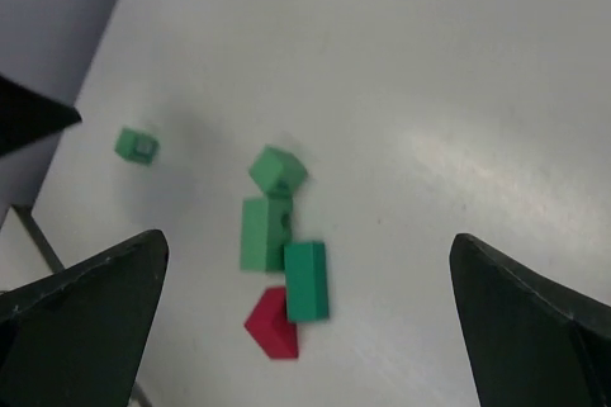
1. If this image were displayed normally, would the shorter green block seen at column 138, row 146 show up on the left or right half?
Left
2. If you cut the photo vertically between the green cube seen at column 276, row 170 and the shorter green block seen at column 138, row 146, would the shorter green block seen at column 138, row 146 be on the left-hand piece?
Yes
